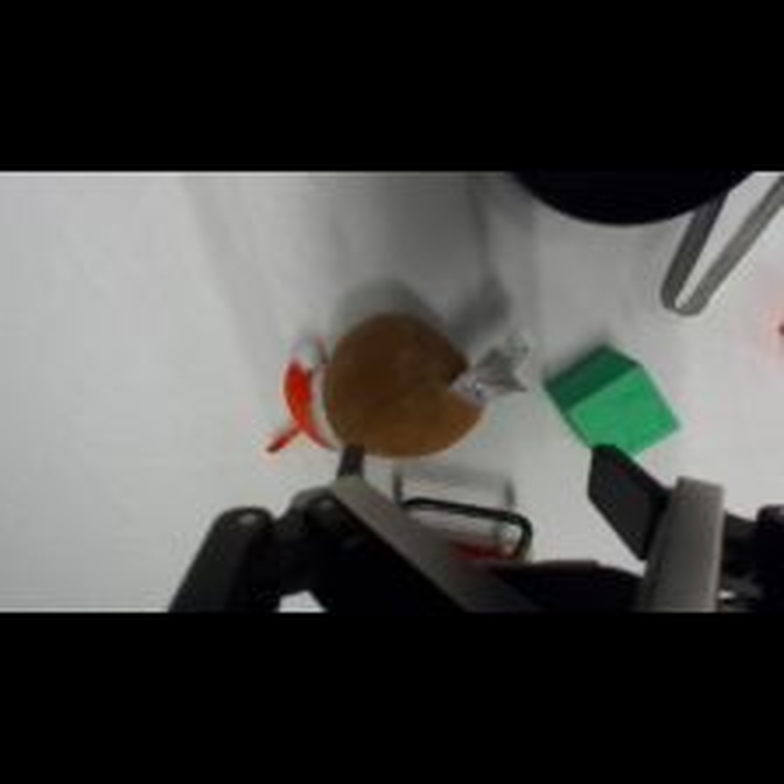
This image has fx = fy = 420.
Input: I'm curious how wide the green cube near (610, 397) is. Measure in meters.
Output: 0.055 m.
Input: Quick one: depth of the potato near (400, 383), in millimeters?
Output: 255 mm.
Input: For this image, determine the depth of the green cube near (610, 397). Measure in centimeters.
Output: 28.0 cm.
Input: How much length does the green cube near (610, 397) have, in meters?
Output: 0.078 m.
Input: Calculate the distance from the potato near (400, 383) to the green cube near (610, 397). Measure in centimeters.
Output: 14.2 cm.
